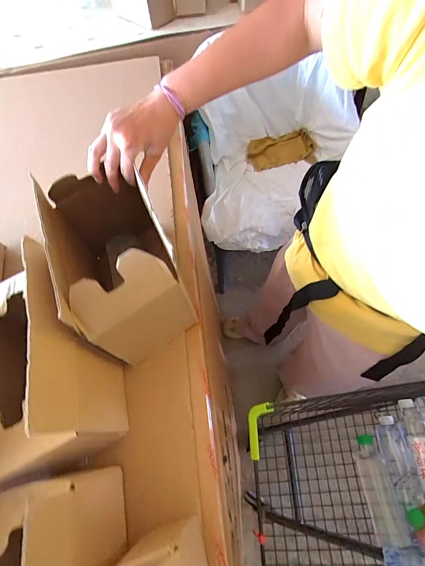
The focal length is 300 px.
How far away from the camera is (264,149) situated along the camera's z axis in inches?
43.47

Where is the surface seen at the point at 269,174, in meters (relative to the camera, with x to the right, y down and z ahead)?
(0.201, -0.385, 1.076)

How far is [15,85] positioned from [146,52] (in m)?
0.400

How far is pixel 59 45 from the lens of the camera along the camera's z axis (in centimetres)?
95.2

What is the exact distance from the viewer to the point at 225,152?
3.518 feet

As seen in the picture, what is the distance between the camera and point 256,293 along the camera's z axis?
1410mm

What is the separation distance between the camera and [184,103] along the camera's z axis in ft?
1.232

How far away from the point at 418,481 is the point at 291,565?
0.333 meters

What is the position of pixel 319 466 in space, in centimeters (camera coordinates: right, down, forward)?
(24.9, 42.6, 70.6)

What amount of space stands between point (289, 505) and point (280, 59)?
820mm

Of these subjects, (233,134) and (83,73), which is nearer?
(83,73)

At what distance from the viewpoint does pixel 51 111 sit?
1026 mm

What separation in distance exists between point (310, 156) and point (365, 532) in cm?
110.0

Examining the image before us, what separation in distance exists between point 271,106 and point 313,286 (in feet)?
2.669

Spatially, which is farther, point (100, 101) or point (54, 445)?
point (100, 101)

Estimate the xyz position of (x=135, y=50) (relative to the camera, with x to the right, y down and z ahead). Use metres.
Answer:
(-0.236, -0.716, 0.936)

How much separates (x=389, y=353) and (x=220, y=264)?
0.956 m

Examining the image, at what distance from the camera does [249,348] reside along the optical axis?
127.9 cm

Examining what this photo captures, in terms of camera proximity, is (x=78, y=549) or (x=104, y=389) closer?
(x=78, y=549)

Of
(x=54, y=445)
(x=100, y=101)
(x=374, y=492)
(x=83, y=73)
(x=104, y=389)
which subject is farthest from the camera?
(x=100, y=101)

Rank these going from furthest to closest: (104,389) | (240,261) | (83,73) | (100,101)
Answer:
(240,261), (100,101), (83,73), (104,389)

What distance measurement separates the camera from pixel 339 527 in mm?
662

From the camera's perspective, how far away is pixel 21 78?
0.871 metres
